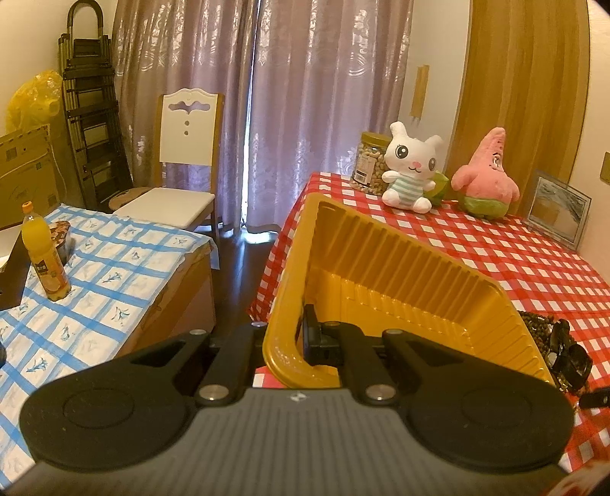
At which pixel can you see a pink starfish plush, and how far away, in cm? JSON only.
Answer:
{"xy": [486, 176], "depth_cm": 57.8}

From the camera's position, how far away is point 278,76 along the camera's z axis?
137.2 centimetres

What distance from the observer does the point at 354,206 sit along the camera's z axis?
577 mm

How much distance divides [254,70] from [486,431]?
5.445 ft

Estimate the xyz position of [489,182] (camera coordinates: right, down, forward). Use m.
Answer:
(0.470, -0.145, 0.573)

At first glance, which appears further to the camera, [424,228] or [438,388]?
[424,228]

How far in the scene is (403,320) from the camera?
267 millimetres

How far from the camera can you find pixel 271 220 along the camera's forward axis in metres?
1.785

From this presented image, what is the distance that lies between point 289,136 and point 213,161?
460 millimetres

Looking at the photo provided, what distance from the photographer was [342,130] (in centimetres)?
148.6

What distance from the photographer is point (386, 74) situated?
50.70 inches

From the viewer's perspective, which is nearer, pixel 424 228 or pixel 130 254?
pixel 424 228

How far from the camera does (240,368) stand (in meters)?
0.070

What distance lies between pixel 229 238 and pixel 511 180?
5.179 feet

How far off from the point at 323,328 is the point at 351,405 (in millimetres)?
54

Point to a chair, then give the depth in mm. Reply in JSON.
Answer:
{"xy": [185, 147], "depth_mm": 1327}

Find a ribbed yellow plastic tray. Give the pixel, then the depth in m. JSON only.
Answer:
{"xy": [400, 290], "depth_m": 0.288}

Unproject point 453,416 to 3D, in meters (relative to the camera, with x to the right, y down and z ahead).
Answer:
(0.033, 0.037, 0.045)

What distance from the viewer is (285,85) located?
1.394 meters

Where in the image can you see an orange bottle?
[44, 260]

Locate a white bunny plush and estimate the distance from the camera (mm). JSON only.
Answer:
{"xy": [412, 172], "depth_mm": 551}

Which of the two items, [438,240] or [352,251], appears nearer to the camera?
[352,251]
